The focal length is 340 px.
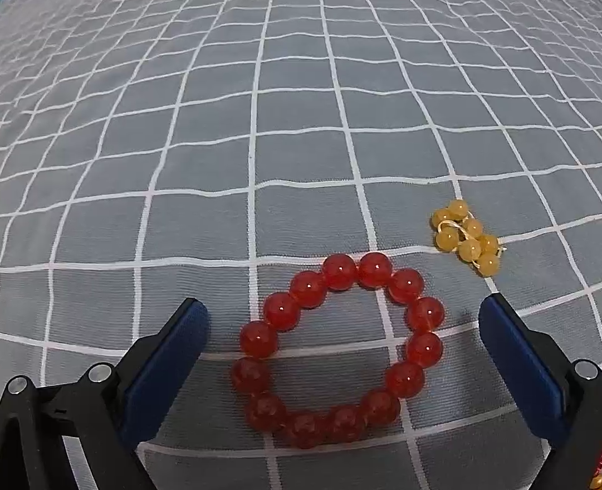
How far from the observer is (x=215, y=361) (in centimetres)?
11.6

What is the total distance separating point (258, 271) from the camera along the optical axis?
132mm

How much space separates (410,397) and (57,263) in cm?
16.2

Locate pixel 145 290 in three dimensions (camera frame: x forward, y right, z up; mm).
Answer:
(128, -63, -19)

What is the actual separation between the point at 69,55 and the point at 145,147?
219 mm

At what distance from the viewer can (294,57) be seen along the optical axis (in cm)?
20.9

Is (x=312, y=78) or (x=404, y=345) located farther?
(x=312, y=78)

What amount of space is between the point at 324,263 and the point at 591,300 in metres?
0.126

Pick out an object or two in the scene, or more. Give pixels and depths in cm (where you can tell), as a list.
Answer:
- red bead bracelet [338, 350]
- checked bedspread [290, 94]: 18.8 cm

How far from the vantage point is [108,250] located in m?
0.137

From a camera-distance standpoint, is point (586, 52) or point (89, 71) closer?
point (89, 71)

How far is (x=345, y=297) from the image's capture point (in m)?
0.128

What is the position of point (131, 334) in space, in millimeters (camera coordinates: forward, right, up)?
(120, -67, -36)

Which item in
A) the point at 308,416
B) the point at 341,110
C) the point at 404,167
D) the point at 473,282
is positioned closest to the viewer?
the point at 308,416

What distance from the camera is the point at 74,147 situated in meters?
0.177

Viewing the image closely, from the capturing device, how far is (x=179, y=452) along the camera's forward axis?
0.327 ft

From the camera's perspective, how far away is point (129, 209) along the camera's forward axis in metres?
0.147

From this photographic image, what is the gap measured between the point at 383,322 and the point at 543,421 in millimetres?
71
